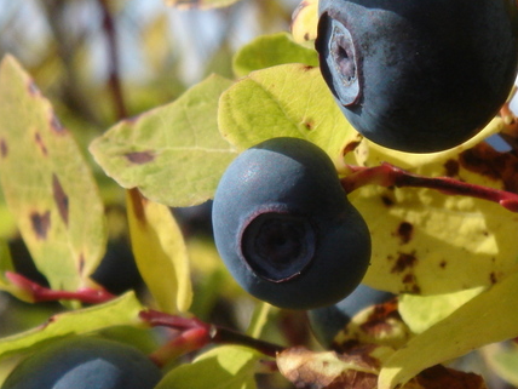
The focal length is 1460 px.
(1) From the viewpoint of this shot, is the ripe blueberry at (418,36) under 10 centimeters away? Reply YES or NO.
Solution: YES
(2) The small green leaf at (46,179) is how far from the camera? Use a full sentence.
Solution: The camera depth at the small green leaf at (46,179) is 7.8 centimeters.
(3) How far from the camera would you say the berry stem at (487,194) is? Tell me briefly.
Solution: The depth of the berry stem at (487,194) is 6.7 centimeters.
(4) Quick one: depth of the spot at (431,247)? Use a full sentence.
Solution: The distance between the lens and the spot at (431,247) is 7.1 centimeters.
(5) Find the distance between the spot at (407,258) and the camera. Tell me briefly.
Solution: The spot at (407,258) sits 7.1 centimeters from the camera.
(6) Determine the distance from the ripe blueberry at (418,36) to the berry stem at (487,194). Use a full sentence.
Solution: The berry stem at (487,194) lies at a distance from the ripe blueberry at (418,36) of about 1.3 centimeters.
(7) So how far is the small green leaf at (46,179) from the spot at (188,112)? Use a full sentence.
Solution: Taking depth into account, the small green leaf at (46,179) and the spot at (188,112) are 1.2 centimeters apart.
